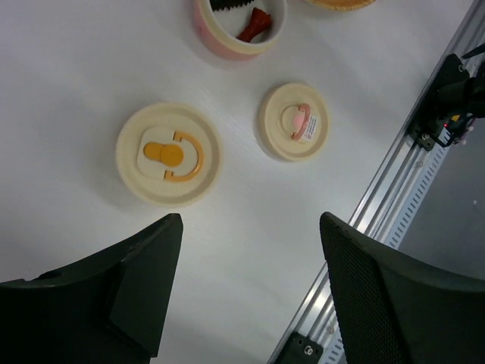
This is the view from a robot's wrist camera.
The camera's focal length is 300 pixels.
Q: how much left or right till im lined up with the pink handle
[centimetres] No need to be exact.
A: 8 cm right
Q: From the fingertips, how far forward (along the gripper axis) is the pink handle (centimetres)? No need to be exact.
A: roughly 28 cm
